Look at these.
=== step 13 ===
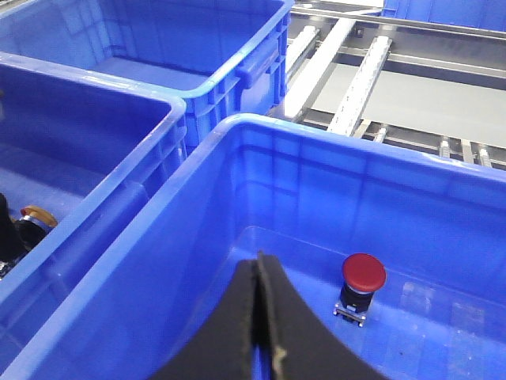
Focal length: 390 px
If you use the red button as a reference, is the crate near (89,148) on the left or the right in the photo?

left

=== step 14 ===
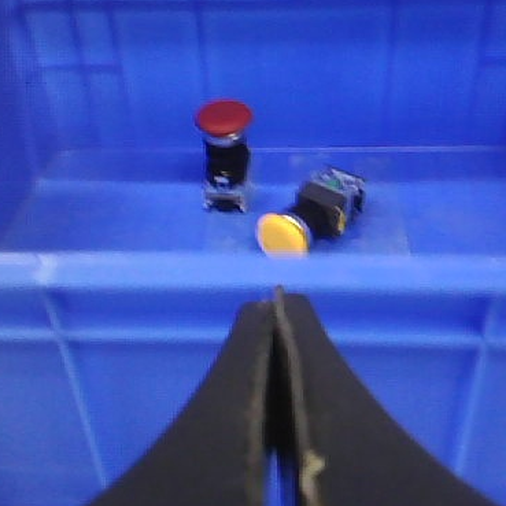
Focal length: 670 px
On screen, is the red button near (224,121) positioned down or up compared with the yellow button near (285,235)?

up

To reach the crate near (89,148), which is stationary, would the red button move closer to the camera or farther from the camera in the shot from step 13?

farther

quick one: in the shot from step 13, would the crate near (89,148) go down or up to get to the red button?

down

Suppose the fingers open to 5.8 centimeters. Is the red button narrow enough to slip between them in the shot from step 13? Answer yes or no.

yes

